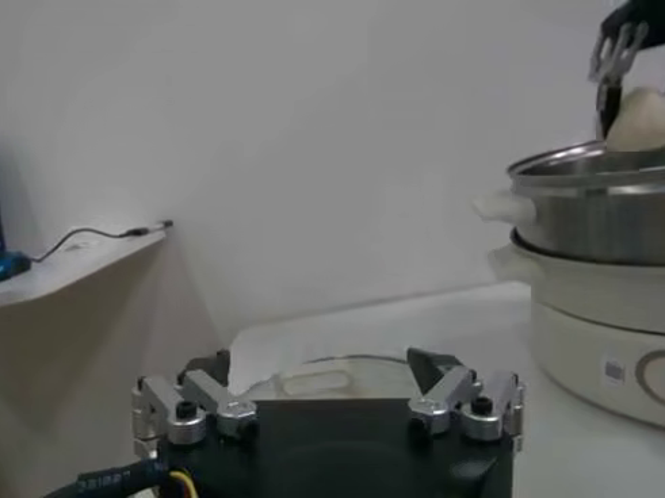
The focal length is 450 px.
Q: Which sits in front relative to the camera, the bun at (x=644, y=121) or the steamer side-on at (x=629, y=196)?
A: the steamer side-on
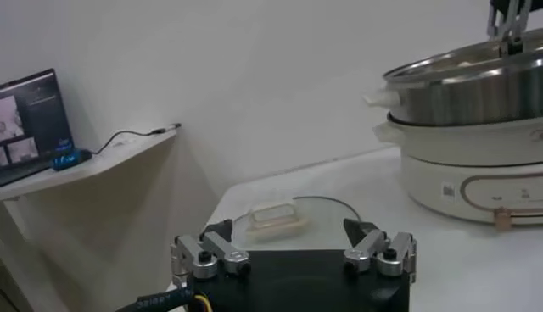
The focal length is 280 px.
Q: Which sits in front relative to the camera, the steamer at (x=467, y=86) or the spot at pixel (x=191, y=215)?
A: the steamer at (x=467, y=86)
